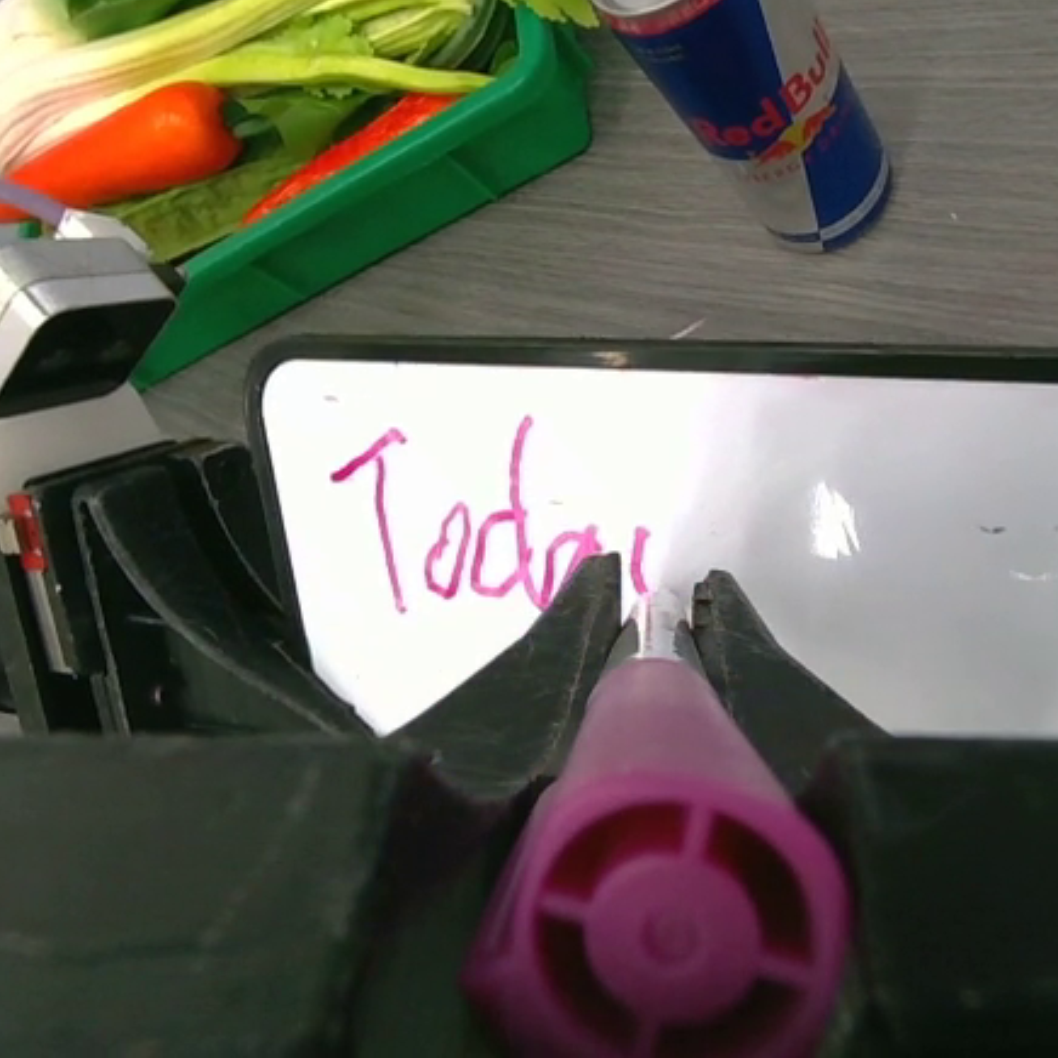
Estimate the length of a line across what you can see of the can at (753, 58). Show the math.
True span ≈ 4.9 cm
Opposite edges: (671, 101), (822, 23)
Span in the image = sqrt((822 - 671)^2 + (101 - 23)^2) = 170 px
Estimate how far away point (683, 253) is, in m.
0.387
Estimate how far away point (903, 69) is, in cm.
36.1
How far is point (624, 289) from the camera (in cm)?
39.7
